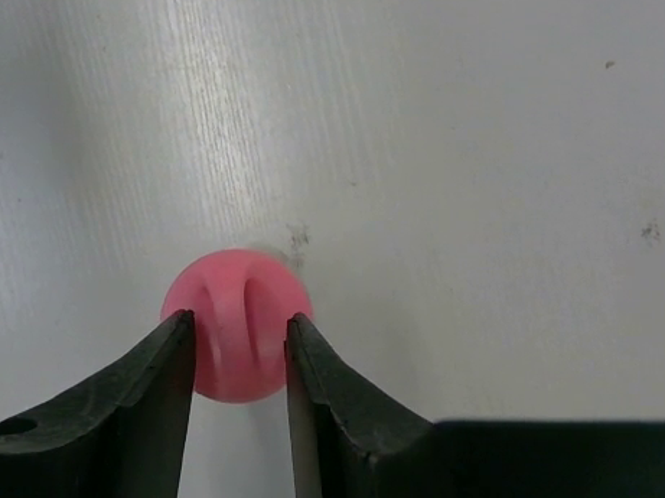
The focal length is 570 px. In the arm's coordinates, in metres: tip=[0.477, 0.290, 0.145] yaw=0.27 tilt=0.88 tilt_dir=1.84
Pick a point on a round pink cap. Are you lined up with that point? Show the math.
Round pink cap: at (237, 313)
Going straight down, the gripper lands at: (238, 324)
Offset right in the image ≈ 0.000 m
Offset up in the image ≈ 0.003 m
Image right, in the arm's axes = (cos(yaw), sin(yaw)) = (cos(0.27), sin(0.27)) = (0.964, 0.267)
Image up, in the arm's axes = (-sin(yaw), cos(yaw)) = (-0.267, 0.964)
Move = offset right × image right + offset up × image up = 0.000 × (0.964, 0.267) + 0.003 × (-0.267, 0.964) = (-0.001, 0.003) m
New position = tip + move = (0.477, 0.290) + (-0.001, 0.003) = (0.476, 0.293) m
Distance to move = √((-0.001)² + 0.003²) = 0.003 m
Lined up (within 0.02 m)? 0.003 < 0.02, so yes
